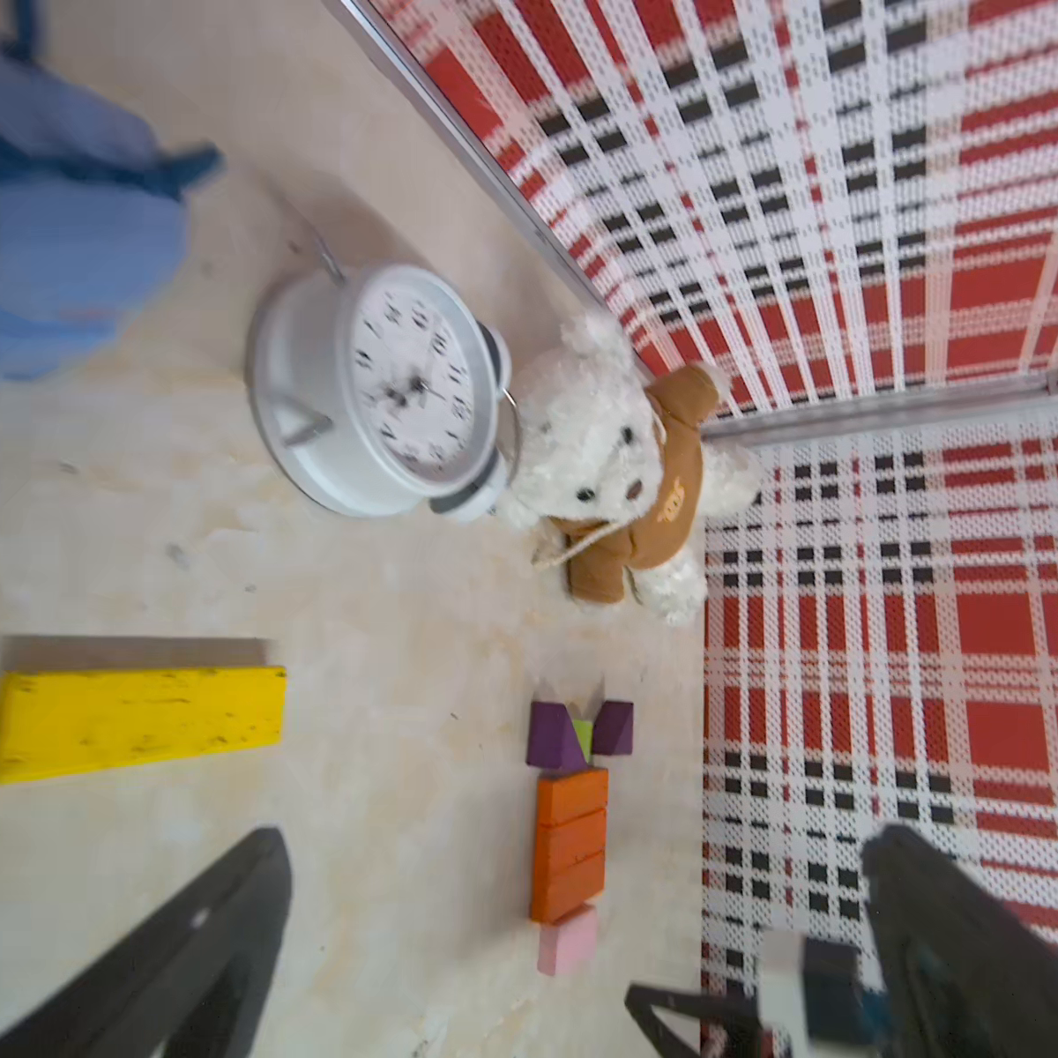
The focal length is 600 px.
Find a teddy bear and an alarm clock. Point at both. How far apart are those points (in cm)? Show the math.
Teddy bear: at (616, 468), depth ~ 38.5 cm
Alarm clock: at (382, 372), depth ~ 27.0 cm
Difference in the image plane ~ 11.9 cm
Depth difference = 38.5 - 27.0 = 11.5 cm
Straight-line distance = sqrt(difference in the image plane**2 + depth difference**2) = sqrt(11.9**2 + 11.5**2) = 16.5 cm
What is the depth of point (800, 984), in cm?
27.5
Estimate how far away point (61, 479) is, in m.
0.20
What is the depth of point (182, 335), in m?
0.23
